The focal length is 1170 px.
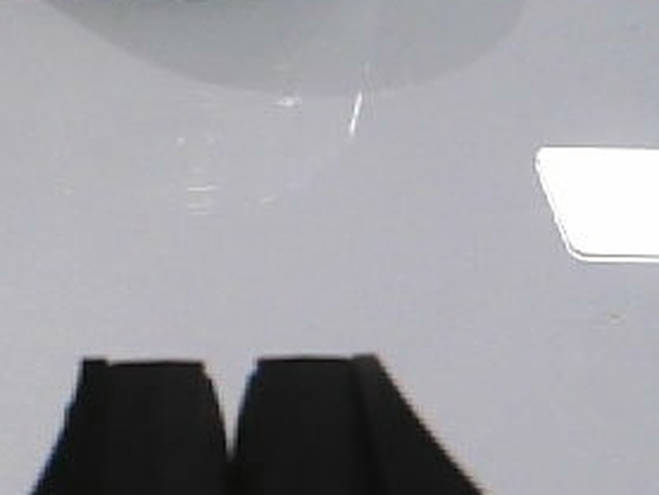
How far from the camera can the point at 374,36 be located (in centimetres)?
57.6

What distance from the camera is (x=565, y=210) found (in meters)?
0.486

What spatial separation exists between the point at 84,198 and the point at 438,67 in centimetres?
19.1

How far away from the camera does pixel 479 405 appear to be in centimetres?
40.1

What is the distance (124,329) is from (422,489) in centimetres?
32.5

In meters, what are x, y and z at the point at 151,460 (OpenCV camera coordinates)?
(-0.015, 0.018, 0.100)

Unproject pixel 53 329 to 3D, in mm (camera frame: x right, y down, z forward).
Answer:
(-97, 29, 409)

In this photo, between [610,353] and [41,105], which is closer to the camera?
[610,353]

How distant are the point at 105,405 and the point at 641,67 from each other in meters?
0.512

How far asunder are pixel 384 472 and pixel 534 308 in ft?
1.145

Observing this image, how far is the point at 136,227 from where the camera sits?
1.476 ft

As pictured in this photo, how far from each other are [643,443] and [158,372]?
314 mm

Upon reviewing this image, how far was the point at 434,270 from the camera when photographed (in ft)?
1.472

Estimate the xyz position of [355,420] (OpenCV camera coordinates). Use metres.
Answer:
(0.002, 0.015, 0.107)

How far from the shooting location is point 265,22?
575mm

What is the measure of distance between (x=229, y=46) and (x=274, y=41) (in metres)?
0.023

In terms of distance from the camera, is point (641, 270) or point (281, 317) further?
point (641, 270)

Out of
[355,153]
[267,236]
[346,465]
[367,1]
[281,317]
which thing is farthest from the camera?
[367,1]

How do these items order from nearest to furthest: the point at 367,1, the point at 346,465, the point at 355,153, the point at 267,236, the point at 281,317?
the point at 346,465 → the point at 281,317 → the point at 267,236 → the point at 355,153 → the point at 367,1

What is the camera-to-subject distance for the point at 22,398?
386mm

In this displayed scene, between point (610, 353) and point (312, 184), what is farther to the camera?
point (312, 184)

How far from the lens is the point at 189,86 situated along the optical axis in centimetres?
52.6

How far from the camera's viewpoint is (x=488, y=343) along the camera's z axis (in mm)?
423
